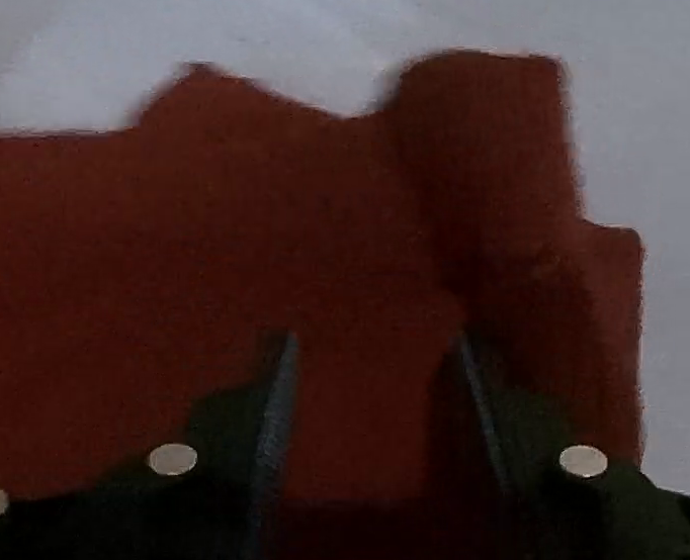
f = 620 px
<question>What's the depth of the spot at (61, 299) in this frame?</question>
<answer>17.6 cm</answer>
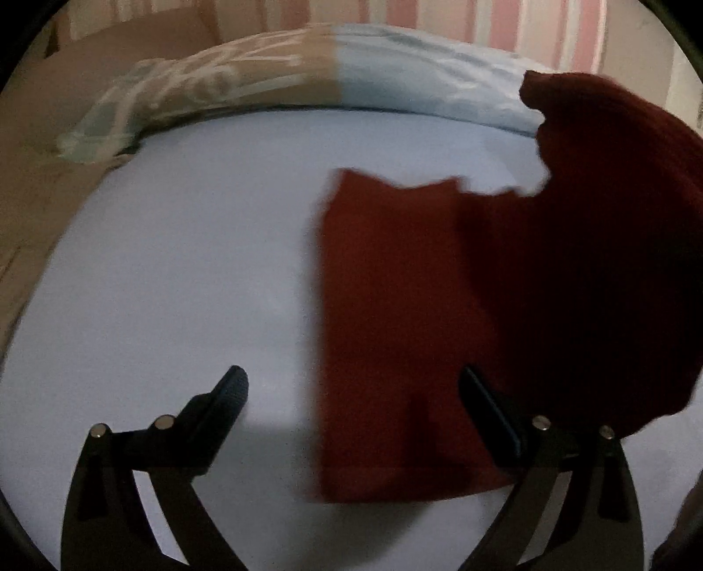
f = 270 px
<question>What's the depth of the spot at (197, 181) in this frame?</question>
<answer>31.9 cm</answer>
